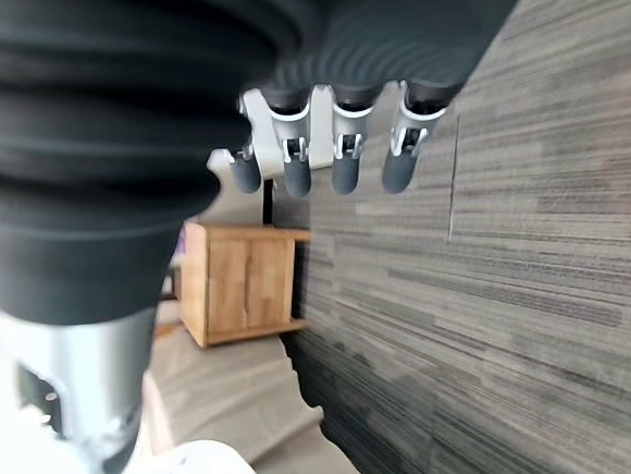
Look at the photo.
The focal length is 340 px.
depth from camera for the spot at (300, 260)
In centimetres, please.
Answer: Approx. 133 cm
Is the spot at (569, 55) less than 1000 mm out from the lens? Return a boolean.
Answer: True
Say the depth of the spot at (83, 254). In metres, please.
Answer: Approx. 0.06 m
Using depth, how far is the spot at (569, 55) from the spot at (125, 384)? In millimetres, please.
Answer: Approx. 784 mm
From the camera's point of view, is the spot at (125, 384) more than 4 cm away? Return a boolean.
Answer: True
